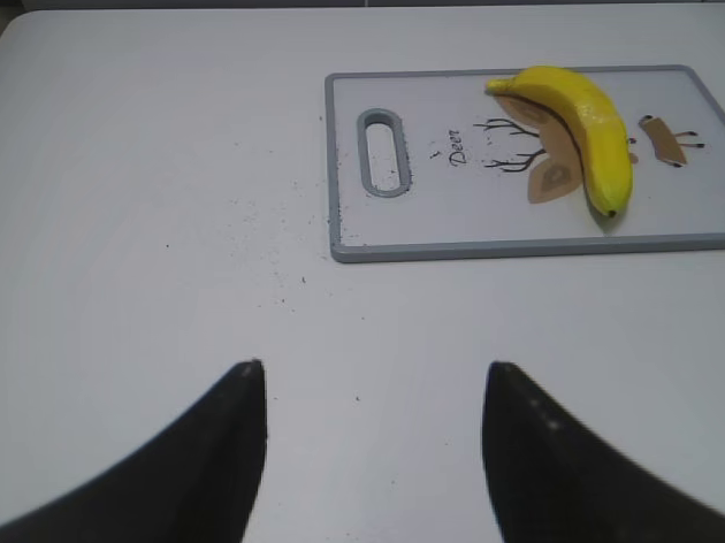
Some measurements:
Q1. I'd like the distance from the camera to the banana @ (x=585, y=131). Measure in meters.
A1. 0.455 meters

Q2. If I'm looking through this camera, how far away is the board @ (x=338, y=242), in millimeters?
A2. 428 millimeters

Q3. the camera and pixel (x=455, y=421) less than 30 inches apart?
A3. yep

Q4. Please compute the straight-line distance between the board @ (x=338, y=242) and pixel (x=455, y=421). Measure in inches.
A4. 6.2 inches

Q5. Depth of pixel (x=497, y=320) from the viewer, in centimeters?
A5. 39.1 centimeters

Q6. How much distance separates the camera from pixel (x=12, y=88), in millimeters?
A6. 563 millimeters

